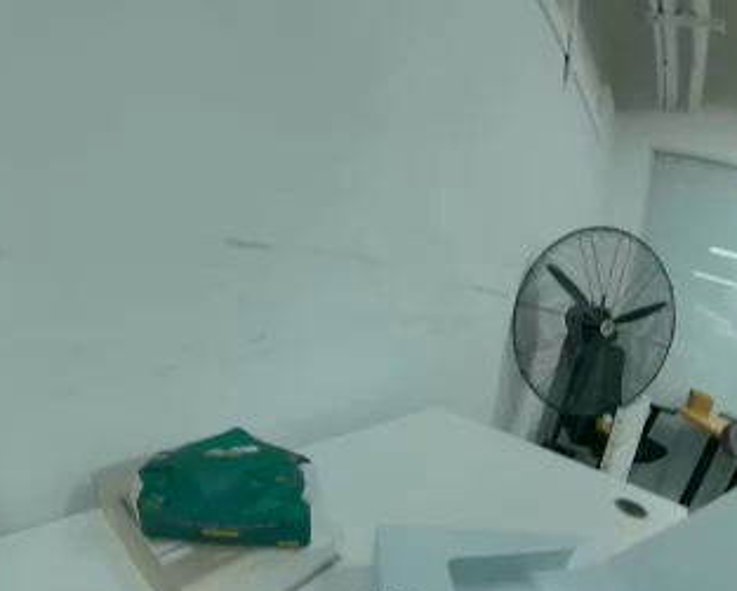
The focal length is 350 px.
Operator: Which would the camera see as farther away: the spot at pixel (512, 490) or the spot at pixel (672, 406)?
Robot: The spot at pixel (672, 406)
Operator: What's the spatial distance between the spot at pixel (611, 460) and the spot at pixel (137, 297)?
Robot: About 104.7cm
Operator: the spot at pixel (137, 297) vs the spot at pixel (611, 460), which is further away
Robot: The spot at pixel (611, 460)
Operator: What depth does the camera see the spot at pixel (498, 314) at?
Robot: About 122.4cm
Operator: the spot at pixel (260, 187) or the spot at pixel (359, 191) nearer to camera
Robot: The spot at pixel (260, 187)
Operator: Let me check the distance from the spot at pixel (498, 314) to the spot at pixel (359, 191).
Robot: About 77.1cm
